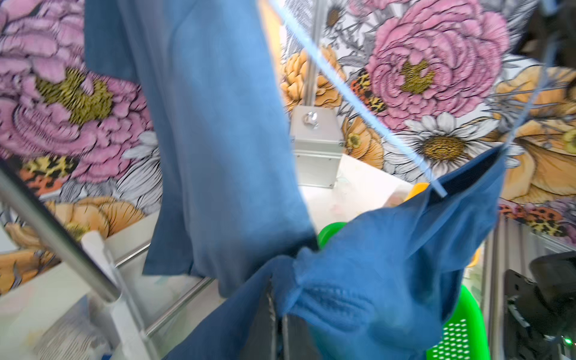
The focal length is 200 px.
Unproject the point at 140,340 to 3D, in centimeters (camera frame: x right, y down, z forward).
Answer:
(-21.6, 23.8, 30.8)

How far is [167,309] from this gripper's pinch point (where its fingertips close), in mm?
405

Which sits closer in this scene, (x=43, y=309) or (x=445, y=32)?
(x=43, y=309)

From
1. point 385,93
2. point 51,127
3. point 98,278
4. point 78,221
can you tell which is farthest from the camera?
point 385,93

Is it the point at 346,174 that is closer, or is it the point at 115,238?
the point at 115,238

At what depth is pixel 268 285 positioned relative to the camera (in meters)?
0.086

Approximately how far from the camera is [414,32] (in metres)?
0.578

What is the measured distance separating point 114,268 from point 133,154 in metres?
0.231

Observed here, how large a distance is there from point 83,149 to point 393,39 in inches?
33.03

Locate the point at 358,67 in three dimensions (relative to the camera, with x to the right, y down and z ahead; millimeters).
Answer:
(274, -355, 717)

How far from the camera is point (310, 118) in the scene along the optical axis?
665mm

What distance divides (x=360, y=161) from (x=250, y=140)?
821mm

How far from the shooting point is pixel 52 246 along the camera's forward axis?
9.52 inches

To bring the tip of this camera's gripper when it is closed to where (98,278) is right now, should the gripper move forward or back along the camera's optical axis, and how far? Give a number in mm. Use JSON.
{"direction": "forward", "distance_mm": 204}

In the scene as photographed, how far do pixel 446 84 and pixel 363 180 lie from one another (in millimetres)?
345

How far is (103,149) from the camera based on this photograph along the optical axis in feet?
1.396

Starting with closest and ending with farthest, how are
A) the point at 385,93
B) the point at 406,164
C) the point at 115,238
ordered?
1. the point at 115,238
2. the point at 385,93
3. the point at 406,164

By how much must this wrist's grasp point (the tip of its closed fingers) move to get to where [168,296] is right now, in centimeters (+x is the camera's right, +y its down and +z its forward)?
(-22.4, 17.5, 30.2)

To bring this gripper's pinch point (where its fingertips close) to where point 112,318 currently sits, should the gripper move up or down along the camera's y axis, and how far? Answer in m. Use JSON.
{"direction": "down", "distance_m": 0.172}

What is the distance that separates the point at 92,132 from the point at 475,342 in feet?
2.376

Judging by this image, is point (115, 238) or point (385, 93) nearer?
point (115, 238)

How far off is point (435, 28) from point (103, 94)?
31.87 inches

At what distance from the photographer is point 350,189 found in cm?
66.8

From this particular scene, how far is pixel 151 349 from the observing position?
31.0 centimetres

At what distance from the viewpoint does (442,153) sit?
0.651 meters

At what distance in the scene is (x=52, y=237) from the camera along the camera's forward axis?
23.7cm

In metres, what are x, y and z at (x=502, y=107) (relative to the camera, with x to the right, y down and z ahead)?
(0.571, -0.162, 0.520)
